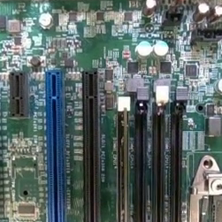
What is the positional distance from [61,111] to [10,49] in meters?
0.05

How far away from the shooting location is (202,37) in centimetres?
20.2

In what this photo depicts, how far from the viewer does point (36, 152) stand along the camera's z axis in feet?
0.67

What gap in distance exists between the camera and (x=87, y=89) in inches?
7.95

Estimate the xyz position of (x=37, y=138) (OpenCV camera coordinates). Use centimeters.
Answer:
(-4.4, 1.6, 20.6)

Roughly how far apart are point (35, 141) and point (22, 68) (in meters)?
0.04

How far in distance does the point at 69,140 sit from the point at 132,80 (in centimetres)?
5.1

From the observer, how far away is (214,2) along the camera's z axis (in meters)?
0.21

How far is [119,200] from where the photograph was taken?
0.20 meters

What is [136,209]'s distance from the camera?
20.2 centimetres

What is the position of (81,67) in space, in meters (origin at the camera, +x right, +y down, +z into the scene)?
(-0.017, -0.025, 0.207)

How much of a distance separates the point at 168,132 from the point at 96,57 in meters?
0.06

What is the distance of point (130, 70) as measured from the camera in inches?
8.12

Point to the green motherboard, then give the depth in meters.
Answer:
(29, 49), 0.207 meters

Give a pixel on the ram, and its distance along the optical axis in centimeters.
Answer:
(120,181), 20.2 centimeters

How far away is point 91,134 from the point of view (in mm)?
202
